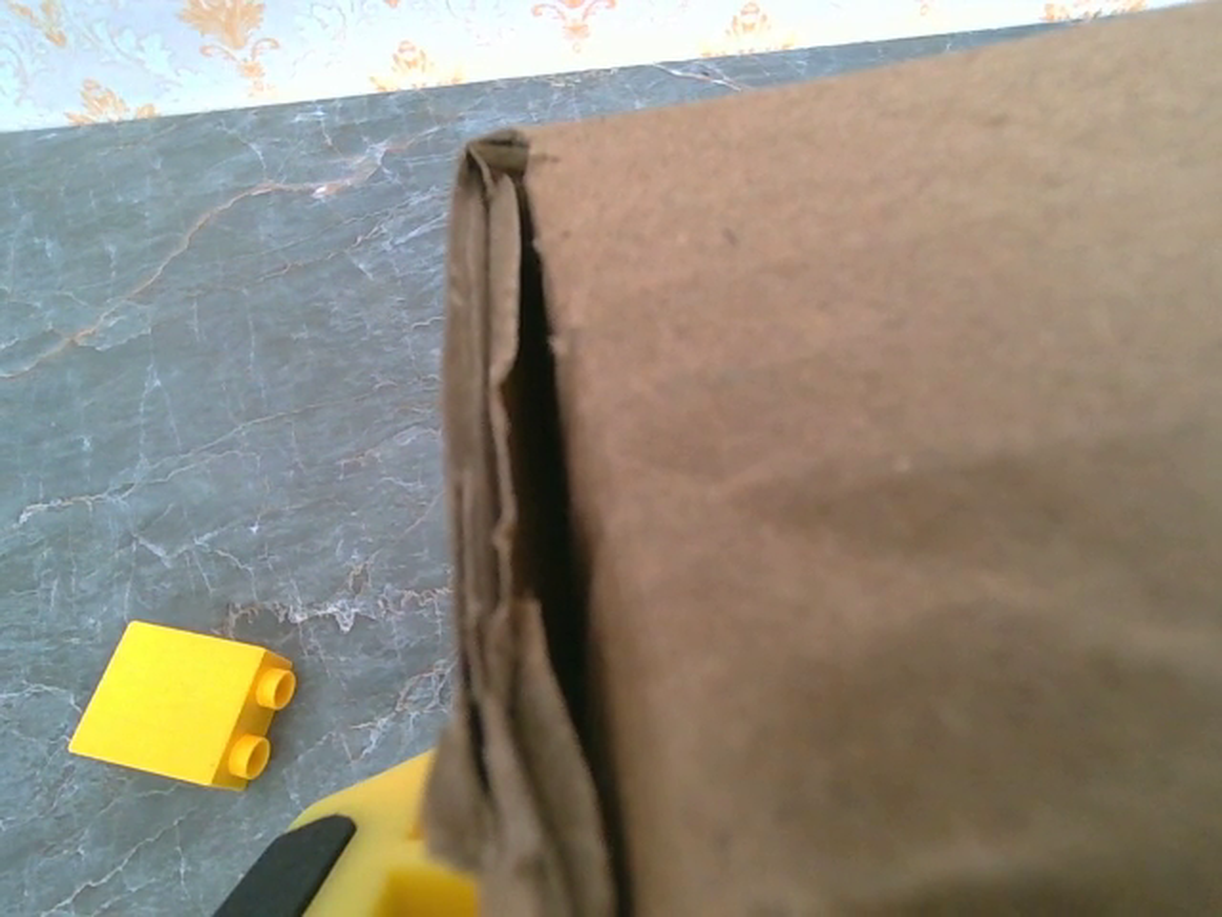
check: width of the small yellow toy block < 0.9 inches? True or false?
Answer: False.
What is the distance between the camera and the small yellow toy block, in inches?
Answer: The depth is 6.9 inches.
